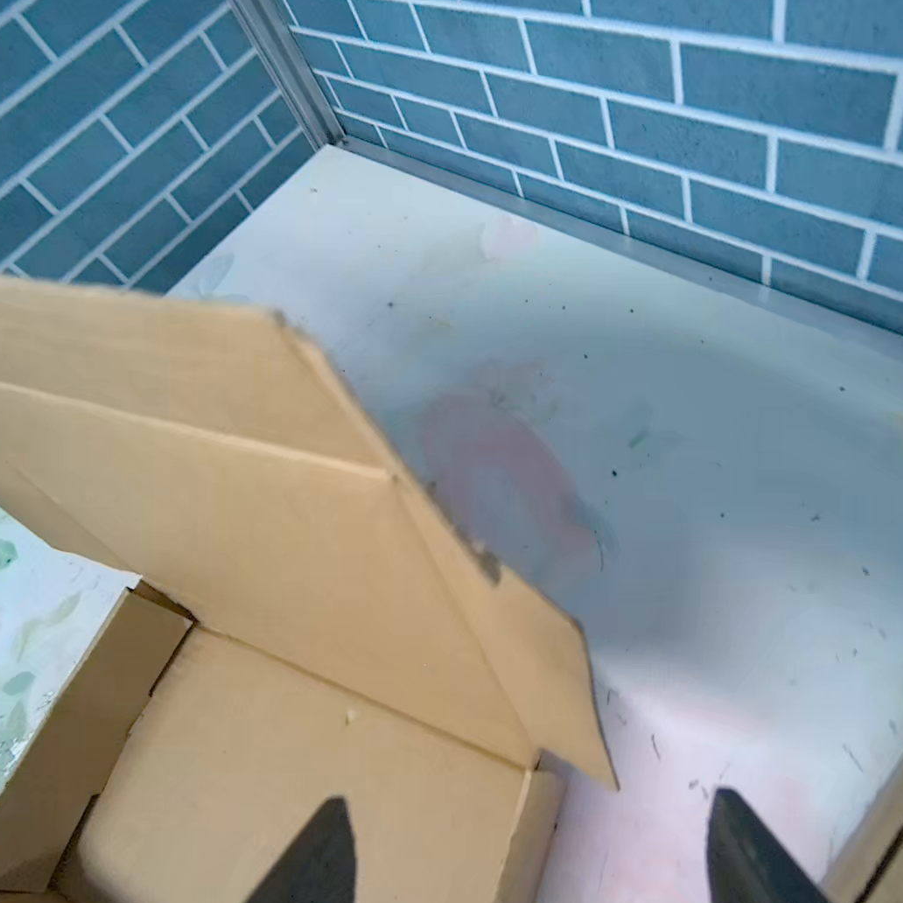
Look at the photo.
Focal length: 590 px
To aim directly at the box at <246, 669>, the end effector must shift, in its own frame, down.
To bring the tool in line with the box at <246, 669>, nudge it left.
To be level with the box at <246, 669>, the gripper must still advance 226 mm.
